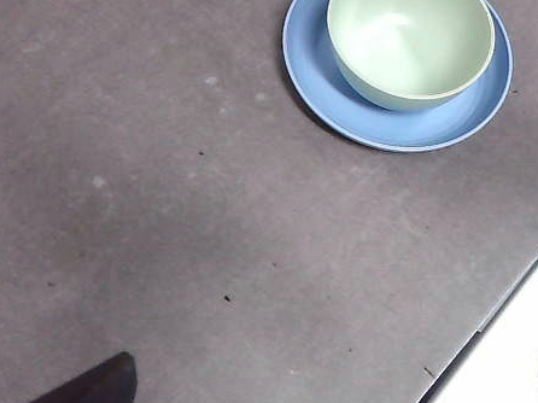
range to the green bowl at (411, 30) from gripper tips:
0.436 metres
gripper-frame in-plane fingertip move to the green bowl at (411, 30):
0.063 metres right, 0.069 metres up
